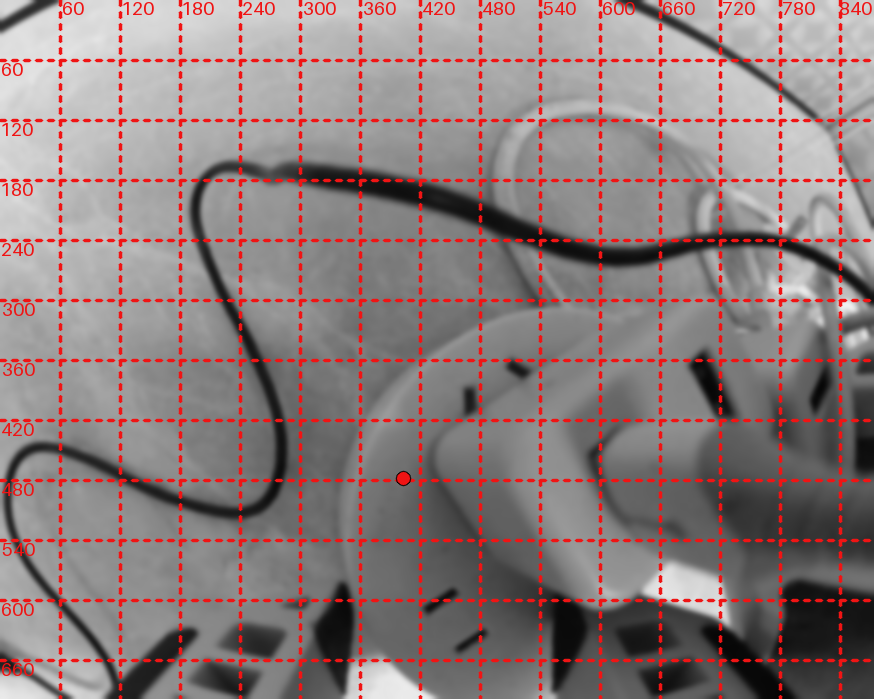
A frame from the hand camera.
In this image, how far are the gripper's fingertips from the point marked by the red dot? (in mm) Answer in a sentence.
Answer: The fingertips are 25 millimetres from the point marked by the red dot.
